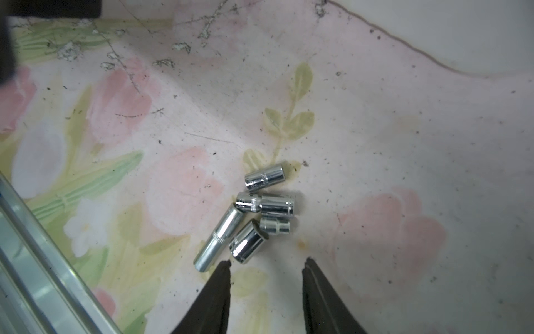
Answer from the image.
Prompt: How far is the fingertip position from the stubby socket at [247, 245]? I need it in centimetres. Reply in plain English.
Response: Roughly 2.3 centimetres.

Prompt: By how much, and which way, is the long socket at [217, 239] off to the side of the gripper? I need it in centimetres. Reply in plain English.
Response: About 3.1 centimetres to the left, I think.

